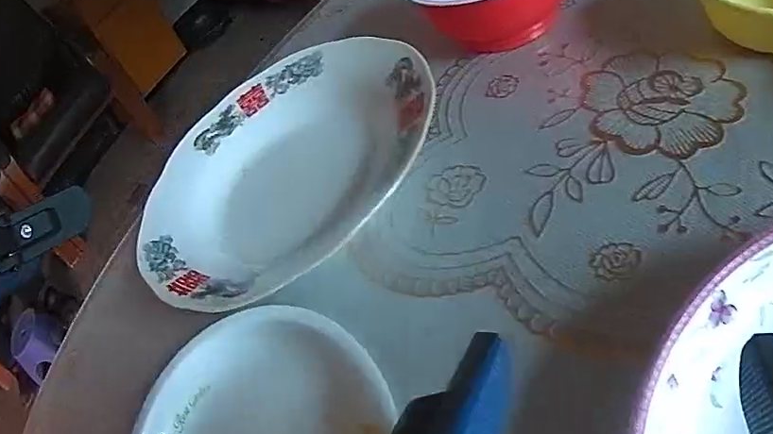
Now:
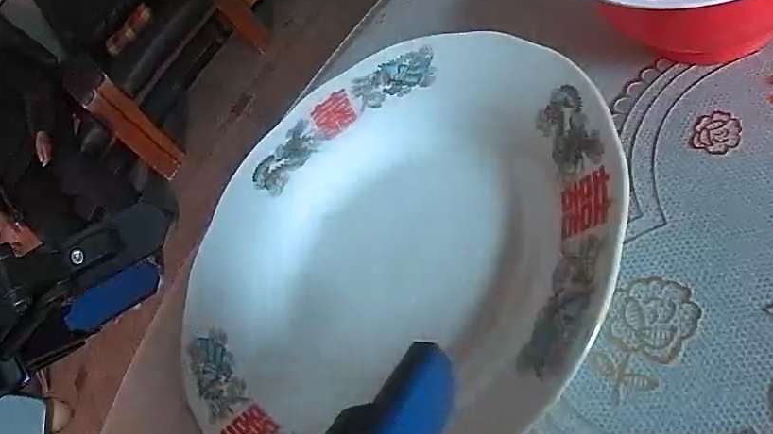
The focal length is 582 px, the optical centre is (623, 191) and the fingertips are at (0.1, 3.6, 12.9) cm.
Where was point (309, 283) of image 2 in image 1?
[231, 205]
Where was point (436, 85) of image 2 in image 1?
[323, 74]
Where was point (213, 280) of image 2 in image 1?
[162, 208]
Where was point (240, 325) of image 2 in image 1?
[183, 230]
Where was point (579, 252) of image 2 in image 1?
[404, 137]
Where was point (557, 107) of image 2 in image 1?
[398, 70]
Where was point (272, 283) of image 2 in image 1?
[206, 203]
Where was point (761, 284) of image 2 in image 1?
[524, 159]
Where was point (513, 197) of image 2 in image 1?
[371, 135]
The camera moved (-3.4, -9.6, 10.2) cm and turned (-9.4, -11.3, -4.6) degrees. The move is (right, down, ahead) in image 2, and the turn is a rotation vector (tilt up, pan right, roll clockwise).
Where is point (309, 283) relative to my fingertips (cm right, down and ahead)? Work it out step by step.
In image 1: (231, 205)
Lens distortion: large, but it mostly cancels out here
With the camera's turn undone = (231, 205) rotated by (9.4, 11.3, 4.6) degrees = (380, 88)
Disparity in y = 88 - 283 = -195 px
Pixels from centre = 88 - 191 = -103 px
Depth = (focal length * move down - pixels from centre * move ahead) / disparity = (582 * (-9.6) - (-103) * 10.2) / (-195) = (-5587.2 - (-1050.6)) / (-195) = -4536.6 / (-195) = 23.3 cm
Right of the camera ~ -14.2 cm
Down from the camera ~ 4.1 cm
Offset = (right, down, depth) - fingertips = (-14.2, 4.1, 23.3) - (0.1, 3.6, 12.9) = (-14.3, 0.5, 10.4) cm
Between the fingers? no
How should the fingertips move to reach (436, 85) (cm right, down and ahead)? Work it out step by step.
In image 1: (323, 74)
Lens distortion: too large to triangulate
Depth ~ 23.9 cm
Right of the camera ~ -8.1 cm
Down from the camera ~ -4.6 cm
Offset = (right, down, depth) - fingertips = (-8.1, -4.6, 23.9) - (0.1, 3.6, 12.9) = (-8.2, -8.2, 11.0) cm
Between the fingers? no
